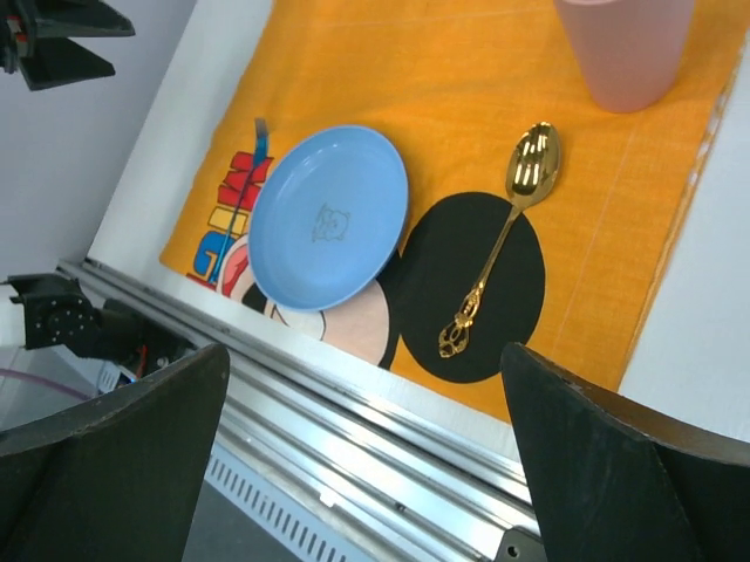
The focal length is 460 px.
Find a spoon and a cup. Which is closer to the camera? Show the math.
Spoon: at (498, 246), depth ≈ 38.2 cm
Cup: at (621, 47), depth ≈ 29.0 cm
Comparison: 29.0 < 38.2
Answer: cup
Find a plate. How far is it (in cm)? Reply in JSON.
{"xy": [328, 217], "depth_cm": 48.8}
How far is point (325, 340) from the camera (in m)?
0.451
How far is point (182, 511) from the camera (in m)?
0.111
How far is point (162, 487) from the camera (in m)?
0.100
